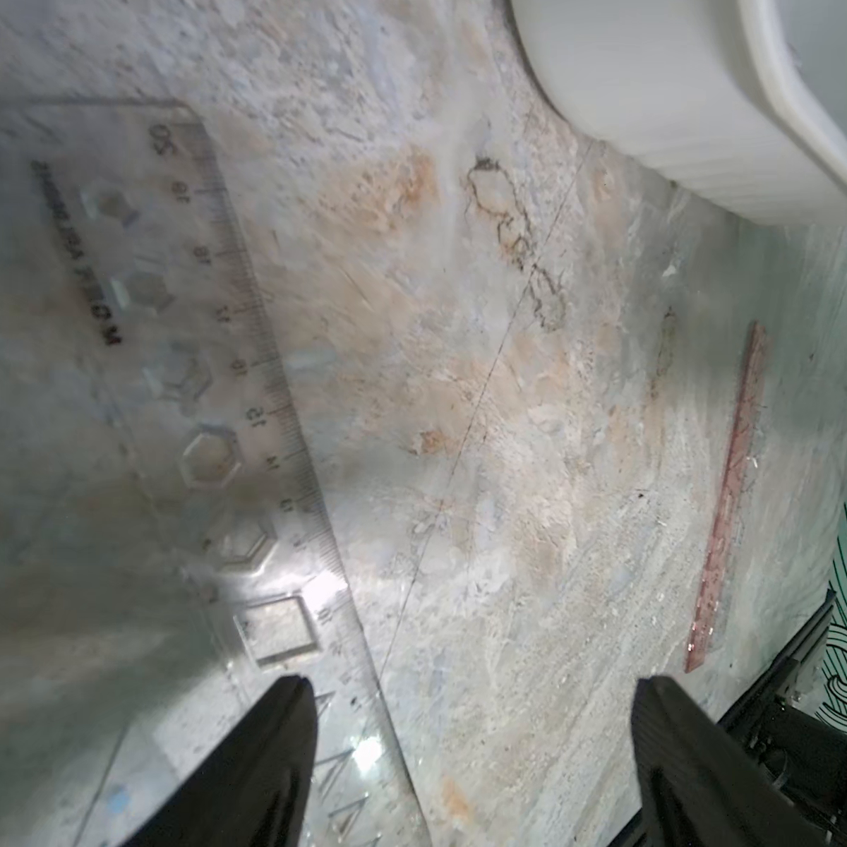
Q: Left/right offset of the reddish straight ruler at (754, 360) with respect to the end effector? I need it in cm. Roughly is fine. Number only. Use signs: + is right.
A: +18
Q: After going 17 cm forward, am I still short of the reddish straight ruler? Return a boolean.
A: true
